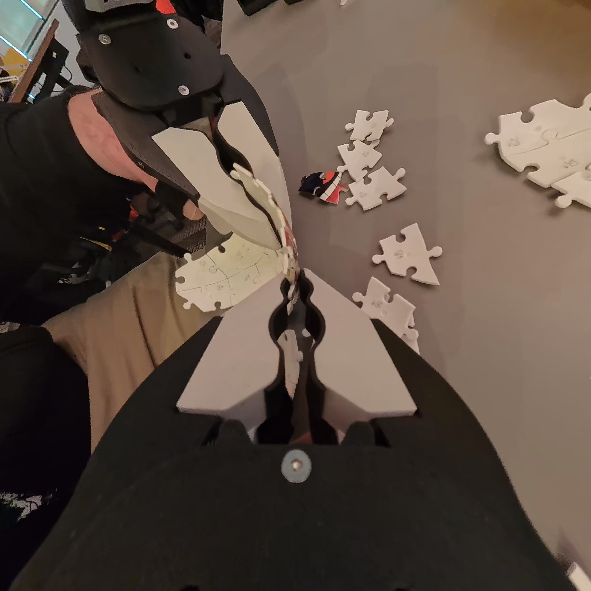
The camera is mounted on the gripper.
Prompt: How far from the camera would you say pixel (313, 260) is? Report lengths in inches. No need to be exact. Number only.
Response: 7

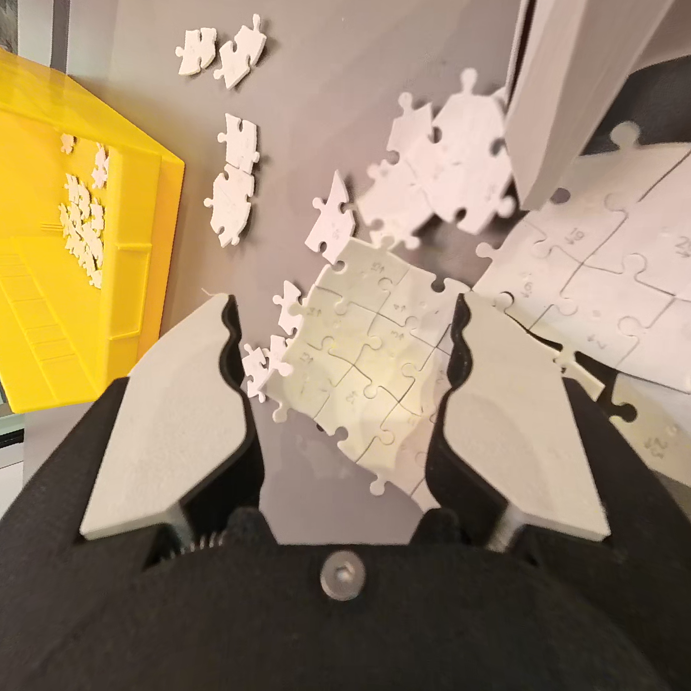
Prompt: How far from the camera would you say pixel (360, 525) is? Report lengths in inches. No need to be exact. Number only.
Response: 8

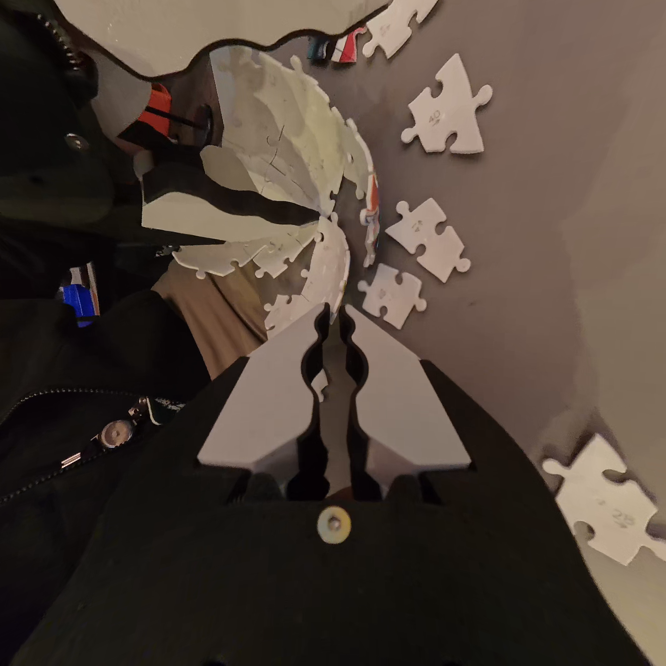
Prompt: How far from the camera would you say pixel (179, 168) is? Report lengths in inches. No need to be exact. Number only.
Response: 5

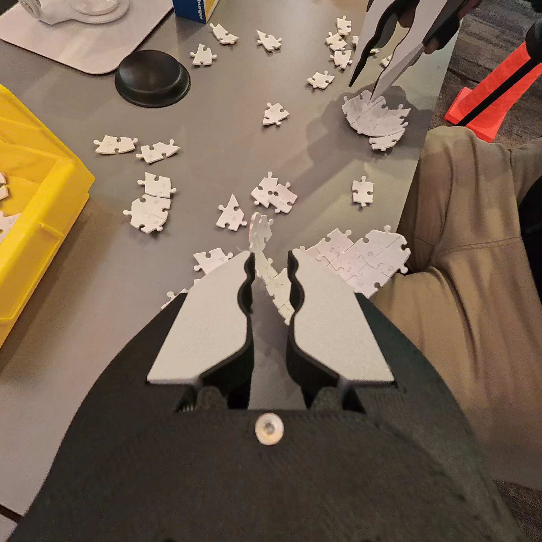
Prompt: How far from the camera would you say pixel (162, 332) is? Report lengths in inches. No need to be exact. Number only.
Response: 3

